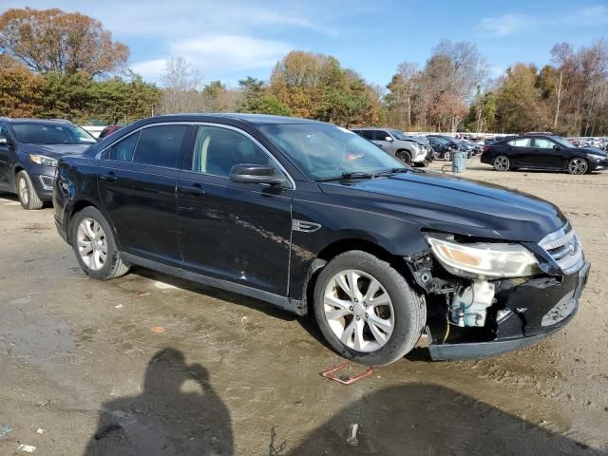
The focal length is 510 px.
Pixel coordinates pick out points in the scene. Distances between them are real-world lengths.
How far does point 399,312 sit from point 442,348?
0.34 metres

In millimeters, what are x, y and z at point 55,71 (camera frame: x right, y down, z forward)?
(-22116, -13912, 45375)

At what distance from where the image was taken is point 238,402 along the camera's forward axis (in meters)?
3.04

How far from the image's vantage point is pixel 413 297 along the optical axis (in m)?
3.22

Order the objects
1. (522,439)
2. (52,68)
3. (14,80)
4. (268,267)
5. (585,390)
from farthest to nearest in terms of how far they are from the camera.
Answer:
(52,68) > (14,80) > (268,267) > (585,390) > (522,439)

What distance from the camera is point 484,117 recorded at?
76188 mm

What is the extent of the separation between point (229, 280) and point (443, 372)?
1.75m

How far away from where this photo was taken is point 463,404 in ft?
9.98

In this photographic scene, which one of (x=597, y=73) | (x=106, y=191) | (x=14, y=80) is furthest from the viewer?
(x=597, y=73)

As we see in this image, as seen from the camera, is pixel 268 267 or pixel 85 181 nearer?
pixel 268 267

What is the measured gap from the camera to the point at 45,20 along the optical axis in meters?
50.2

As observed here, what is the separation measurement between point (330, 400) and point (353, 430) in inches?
12.8

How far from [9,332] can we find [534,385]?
3896mm

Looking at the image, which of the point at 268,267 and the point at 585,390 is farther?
the point at 268,267

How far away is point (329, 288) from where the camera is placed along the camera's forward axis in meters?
3.54

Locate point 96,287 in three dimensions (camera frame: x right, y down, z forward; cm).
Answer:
(-211, 60, 517)

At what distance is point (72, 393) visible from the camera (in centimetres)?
314

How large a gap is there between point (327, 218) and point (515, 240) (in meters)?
1.20

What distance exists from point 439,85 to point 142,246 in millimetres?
75565

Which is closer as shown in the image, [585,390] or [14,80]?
[585,390]

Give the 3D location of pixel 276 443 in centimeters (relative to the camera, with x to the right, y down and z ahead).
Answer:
(-14, 112, 266)

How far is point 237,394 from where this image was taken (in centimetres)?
313

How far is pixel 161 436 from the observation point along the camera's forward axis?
107 inches
